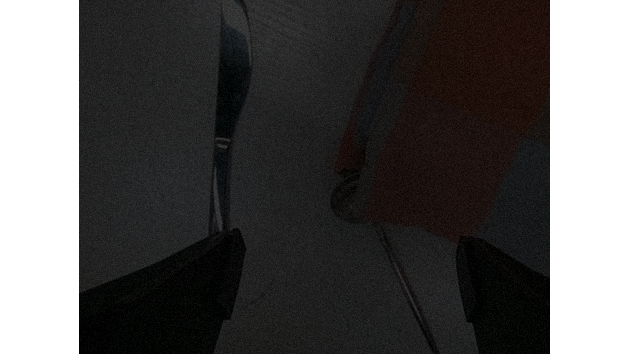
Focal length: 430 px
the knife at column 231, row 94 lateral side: left
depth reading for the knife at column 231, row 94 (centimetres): 30.9
